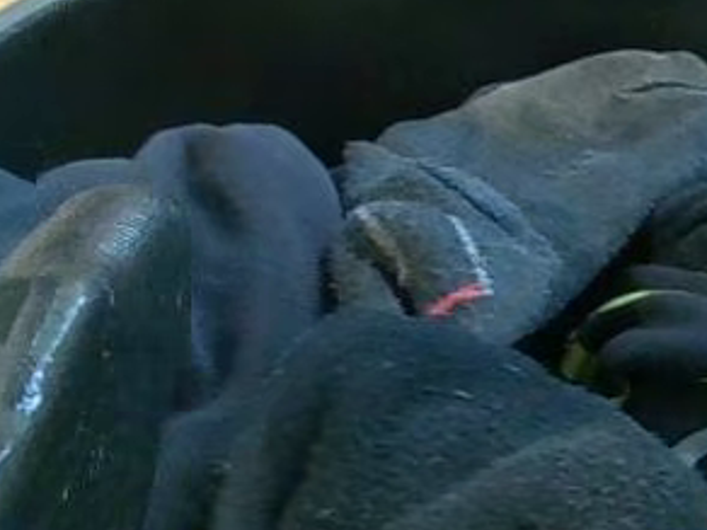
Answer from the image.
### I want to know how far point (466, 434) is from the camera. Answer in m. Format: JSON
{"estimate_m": 0.108}

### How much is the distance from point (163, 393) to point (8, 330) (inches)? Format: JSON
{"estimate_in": 0.9}

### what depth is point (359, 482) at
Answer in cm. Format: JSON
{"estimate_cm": 10.5}

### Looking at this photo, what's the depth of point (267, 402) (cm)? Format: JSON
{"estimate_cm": 11.7}

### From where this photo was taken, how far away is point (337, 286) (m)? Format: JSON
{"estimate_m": 0.203}

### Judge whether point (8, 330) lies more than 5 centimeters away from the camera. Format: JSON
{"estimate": true}

